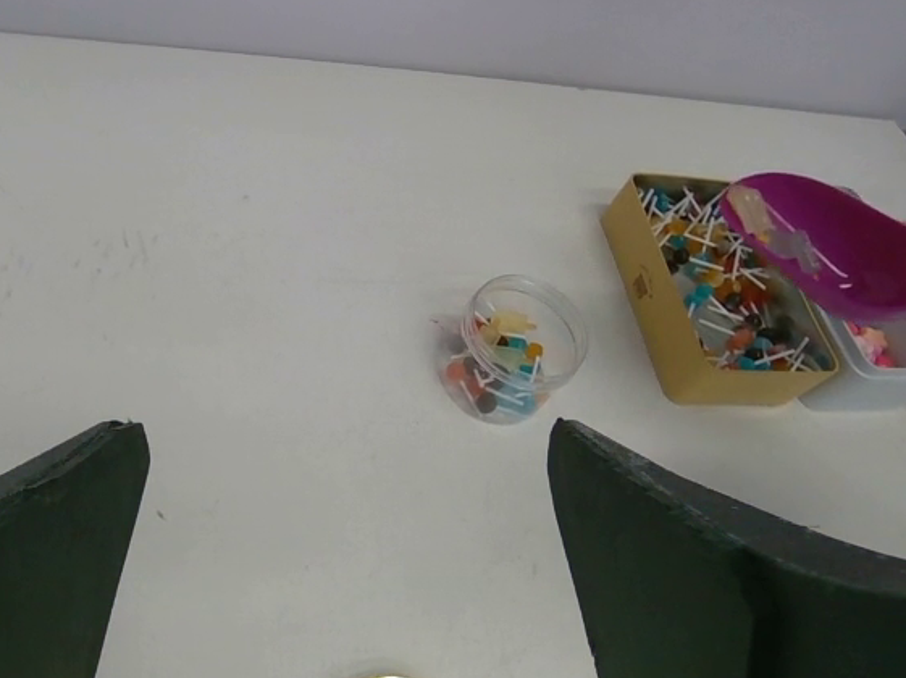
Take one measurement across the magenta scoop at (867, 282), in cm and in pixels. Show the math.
Physical size: about 5.9 cm
Endpoints: (848, 319), (900, 223)
Size in the image = sqrt((900 - 848)^2 + (319 - 223)^2) = 109 px
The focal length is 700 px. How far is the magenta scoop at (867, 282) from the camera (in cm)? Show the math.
Depth = focal length * physical size / size in the image = 700 * 5.9 / 109 = 37.9 cm
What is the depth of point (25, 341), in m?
0.448
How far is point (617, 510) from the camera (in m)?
0.110
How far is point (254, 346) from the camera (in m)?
0.478
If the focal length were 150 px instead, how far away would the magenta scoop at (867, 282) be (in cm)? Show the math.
Depth = focal length * physical size / size in the image = 150 * 5.9 / 109 = 8.1 cm
